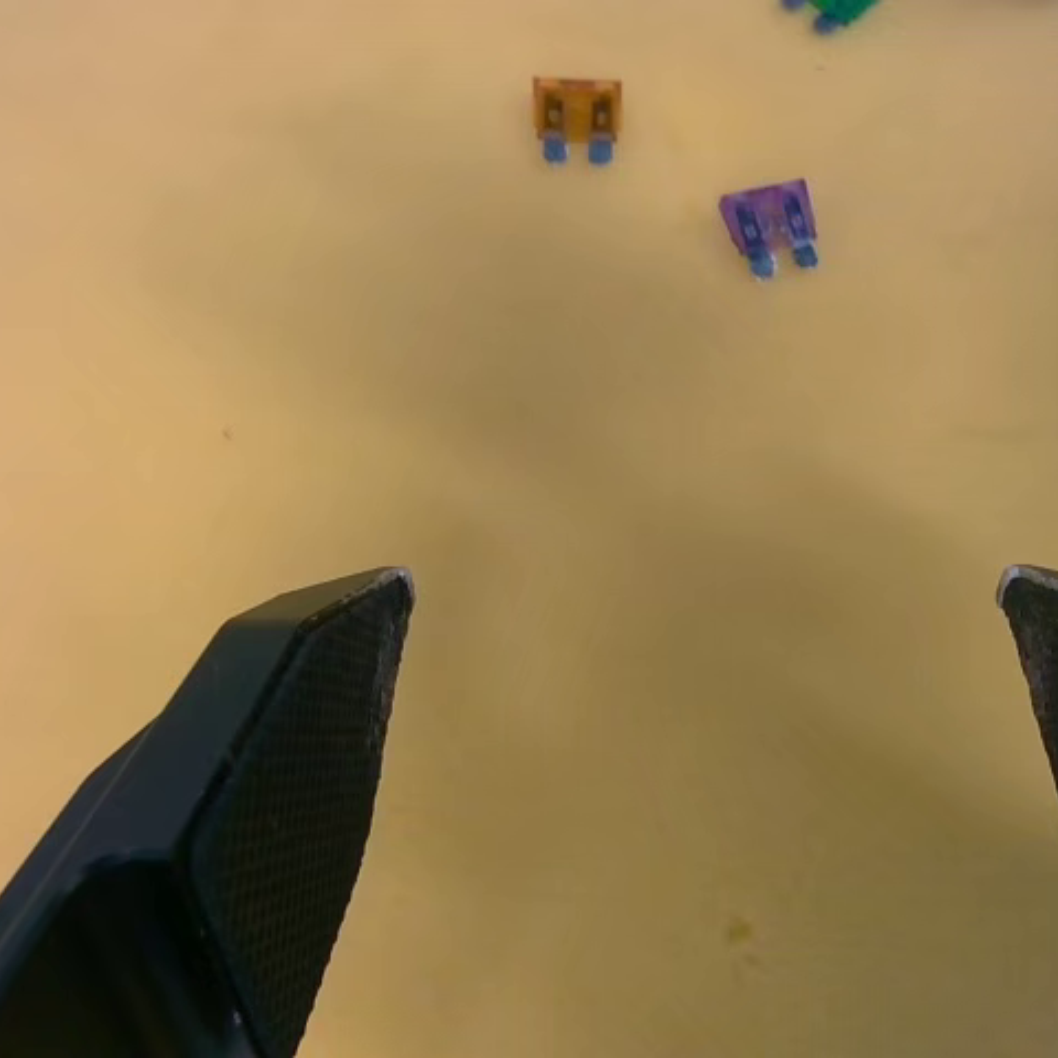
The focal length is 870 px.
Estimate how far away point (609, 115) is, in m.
0.183
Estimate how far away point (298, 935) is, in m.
0.070
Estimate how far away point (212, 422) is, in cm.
16.2
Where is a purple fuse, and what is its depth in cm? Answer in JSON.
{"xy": [768, 219], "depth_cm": 17.8}
